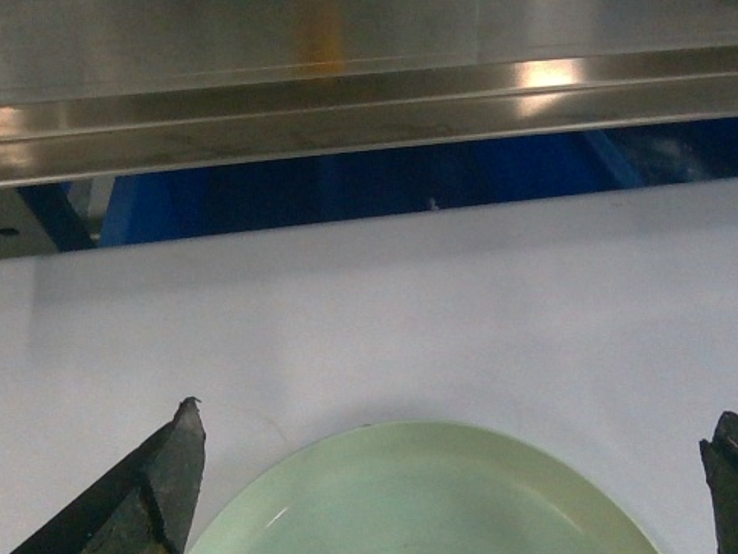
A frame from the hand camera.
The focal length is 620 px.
Along the camera's viewing axis, the spot at [474, 417] is 9.6 in out.
Along the camera's viewing axis, the spot at [388, 248] is 11.7 in out.
Along the camera's viewing axis, the spot at [461, 385] is 10.0 in out.
Along the camera's viewing axis, the spot at [267, 151] is 8.9 in out.
Along the camera's viewing axis, the spot at [32, 498] is 9.0 in out.
Along the camera's viewing axis, the spot at [577, 354] is 10.3 in out.
Measured from the camera, the spot at [534, 367] is 10.2 in away.
The segment joining the spot at [388, 248] and the spot at [534, 367] has a length of 3.5 in.
